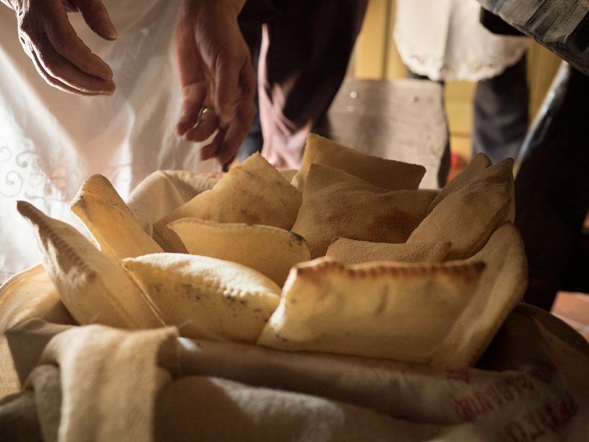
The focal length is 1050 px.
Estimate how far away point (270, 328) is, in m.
0.928
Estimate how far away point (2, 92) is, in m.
1.514
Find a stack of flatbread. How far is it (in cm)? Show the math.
Location: (304, 259)
Edge pixels: (45, 259), (525, 262)
Apparent size = √((525 − 45)² + (262 − 259)²) = 480 px
True size ≈ 44.7 cm
Depth = focal length × true size ÷ apparent size = 1050 × 44.7 ÷ 480 = 97.8 cm
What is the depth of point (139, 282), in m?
0.989
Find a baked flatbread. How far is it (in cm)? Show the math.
Location: (371, 308)
Edge pixels: (267, 322), (470, 297)
Apparent size = √((470 − 267)² + (322 − 297)²) = 205 px
True size ≈ 17.7 cm
Depth = focal length × true size ÷ apparent size = 1050 × 17.7 ÷ 205 = 90.7 cm
